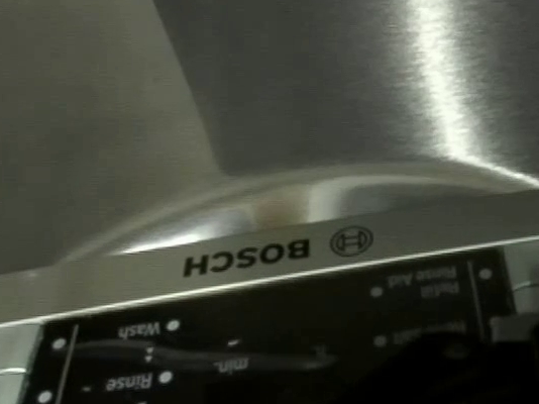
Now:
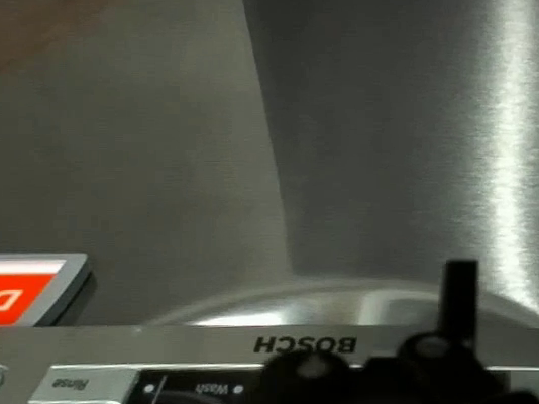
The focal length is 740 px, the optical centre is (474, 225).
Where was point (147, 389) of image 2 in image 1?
[57, 345]
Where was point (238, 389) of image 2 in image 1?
[173, 325]
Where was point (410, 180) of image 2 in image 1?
[336, 48]
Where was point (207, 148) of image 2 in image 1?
[86, 50]
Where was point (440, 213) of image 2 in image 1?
[380, 80]
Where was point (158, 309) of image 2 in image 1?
[59, 246]
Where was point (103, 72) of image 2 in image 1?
out of view
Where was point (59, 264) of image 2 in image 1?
out of view
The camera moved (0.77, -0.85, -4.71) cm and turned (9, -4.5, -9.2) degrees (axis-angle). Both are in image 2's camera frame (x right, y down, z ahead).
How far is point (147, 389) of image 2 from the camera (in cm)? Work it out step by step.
Match in image 1: (57, 345)
Lens distortion: small
Corrected for the turn = (57, 345) rotated by (-9, 4.5, 9.2) degrees = (96, 396)
Disparity in x = 96 − 147 = -51 px
Pixels from centre = 96 − 474 = -378 px
Depth = (focal length × move right − pixels from centre × move ahead) / disparity = (740 × 0.77 − (-378) × (-4.71)) / (-51) = (569.8 − 1780.38) / (-51) = -1210.58 / (-51) = 23.7 cm
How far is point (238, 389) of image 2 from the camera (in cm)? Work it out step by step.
Match in image 1: (173, 325)
Lens distortion: small
Corrected for the turn = (173, 325) rotated by (-9, 4.5, 9.2) degrees = (210, 396)
Disparity in x = 210 − 238 = -28 px
Pixels from centre = 210 − 474 = -264 px
Depth = (focal length × move right − pixels from centre × move ahead) / disparity = (740 × 0.77 − (-264) × (-4.71)) / (-28) = (569.8 − 1243.44) / (-28) = -673.64 / (-28) = 24.1 cm
